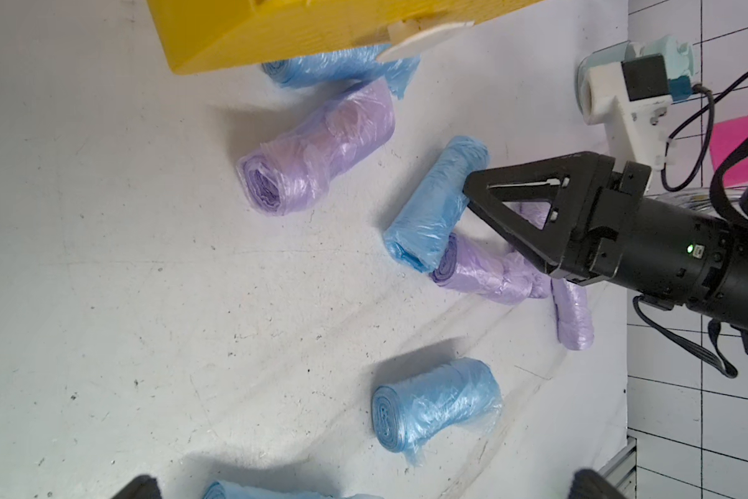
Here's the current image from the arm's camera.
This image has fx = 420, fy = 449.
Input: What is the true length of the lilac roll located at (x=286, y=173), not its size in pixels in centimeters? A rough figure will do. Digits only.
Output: 10
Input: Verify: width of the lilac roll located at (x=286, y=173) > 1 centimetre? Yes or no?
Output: yes
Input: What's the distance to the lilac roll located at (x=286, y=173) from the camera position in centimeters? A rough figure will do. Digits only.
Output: 21
